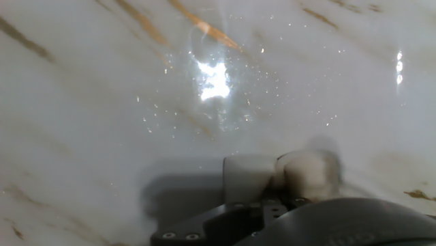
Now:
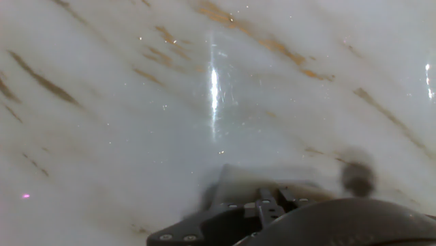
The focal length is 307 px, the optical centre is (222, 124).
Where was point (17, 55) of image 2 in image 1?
out of view
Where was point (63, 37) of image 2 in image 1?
out of view
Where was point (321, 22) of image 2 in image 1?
out of view
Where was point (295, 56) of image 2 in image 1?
out of view
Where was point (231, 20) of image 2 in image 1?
out of view
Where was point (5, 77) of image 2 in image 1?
[151, 15]
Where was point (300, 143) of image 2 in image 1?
out of view
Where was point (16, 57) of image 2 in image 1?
out of view
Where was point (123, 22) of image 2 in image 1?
out of view
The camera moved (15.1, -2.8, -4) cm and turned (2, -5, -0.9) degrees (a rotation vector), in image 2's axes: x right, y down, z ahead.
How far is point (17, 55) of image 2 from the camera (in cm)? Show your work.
Same point in image 1: out of view, so can't triangulate
Depth by eye: about 25.6 cm
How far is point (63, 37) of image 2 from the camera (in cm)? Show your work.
Same point in image 1: out of view, so can't triangulate
Depth by eye: about 25.7 cm
